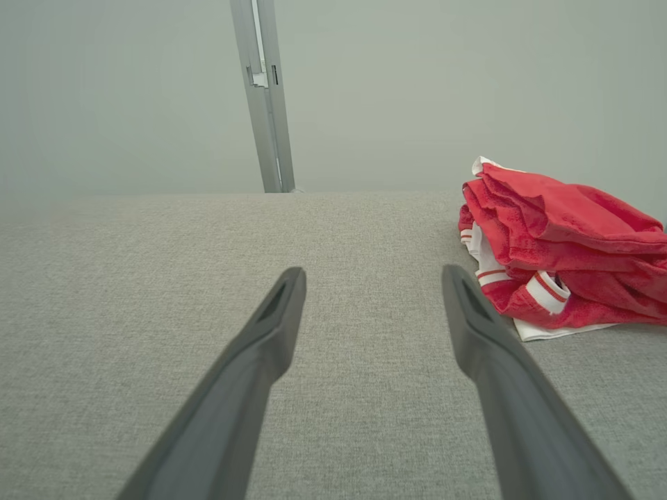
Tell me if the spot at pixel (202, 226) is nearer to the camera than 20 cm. No
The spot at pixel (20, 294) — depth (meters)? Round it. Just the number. 0.31
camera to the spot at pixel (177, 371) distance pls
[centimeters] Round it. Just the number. 23
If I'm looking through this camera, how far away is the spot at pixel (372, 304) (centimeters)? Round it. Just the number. 27
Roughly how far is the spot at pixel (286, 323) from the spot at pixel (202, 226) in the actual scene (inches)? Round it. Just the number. 13
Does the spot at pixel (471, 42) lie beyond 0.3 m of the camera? Yes
